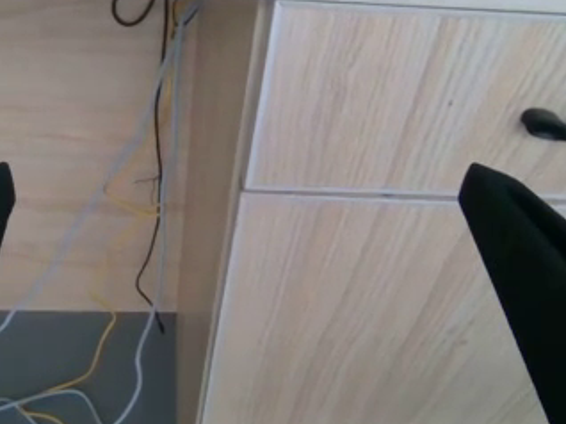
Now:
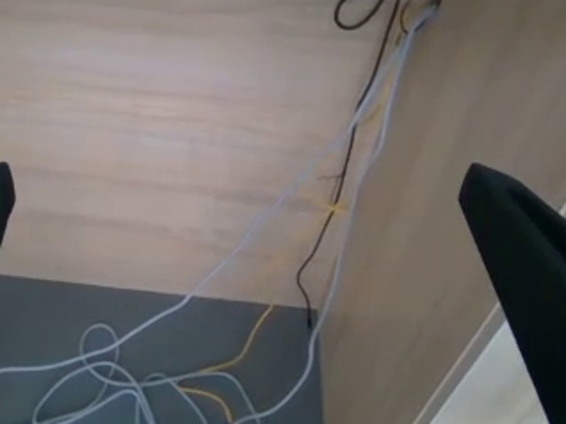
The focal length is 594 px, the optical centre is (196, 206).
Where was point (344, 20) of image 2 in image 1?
[123, 16]
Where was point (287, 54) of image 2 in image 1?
[73, 55]
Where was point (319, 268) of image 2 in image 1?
[164, 271]
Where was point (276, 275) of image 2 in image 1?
[124, 282]
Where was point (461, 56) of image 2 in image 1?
[206, 48]
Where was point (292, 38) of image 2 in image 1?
[73, 38]
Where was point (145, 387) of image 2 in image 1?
out of view
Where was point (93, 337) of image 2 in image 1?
out of view
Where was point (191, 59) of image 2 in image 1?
out of view
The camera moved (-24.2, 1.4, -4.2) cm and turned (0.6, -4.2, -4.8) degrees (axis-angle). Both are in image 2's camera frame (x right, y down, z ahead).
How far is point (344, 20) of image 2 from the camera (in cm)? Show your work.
Match in image 1: (123, 16)
Lens distortion: small
With the camera's turn undone = (123, 16) rotated by (-0.6, 4.2, 4.8) degrees = (183, 20)
Disparity in x = 183 - 344 = -161 px
Pixels from centre = 183 - 196 = -13 px
Depth = (focal length * move right - pixels from centre * move ahead) / disparity = (594 * (-24.2) - (-13) * (-4.2)) / (-161) = (-14374.8 - 54.6) / (-161) = -14429.4 / (-161) = 89.6 cm
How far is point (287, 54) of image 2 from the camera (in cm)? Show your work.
Match in image 1: (73, 55)
Lens distortion: small
With the camera's turn undone = (73, 55) rotated by (-0.6, 4.2, 4.8) degrees = (131, 55)
Disparity in x = 131 - 287 = -156 px
Pixels from centre = 131 - 196 = -65 px
Depth = (focal length * move right - pixels from centre * move ahead) / disparity = (594 * (-24.2) - (-65) * (-4.2)) / (-156) = (-14374.8 - 273) / (-156) = -14647.8 / (-156) = 93.9 cm
